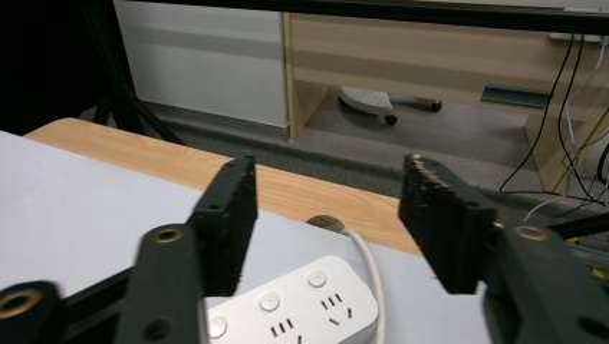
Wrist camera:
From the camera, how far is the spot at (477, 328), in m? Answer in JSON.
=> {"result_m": 0.25}
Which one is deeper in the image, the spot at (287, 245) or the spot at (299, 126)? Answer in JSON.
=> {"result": "spot at (299, 126)"}
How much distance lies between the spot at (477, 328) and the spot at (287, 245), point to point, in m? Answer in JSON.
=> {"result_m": 0.18}
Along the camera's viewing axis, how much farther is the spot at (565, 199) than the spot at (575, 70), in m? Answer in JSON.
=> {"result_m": 0.24}
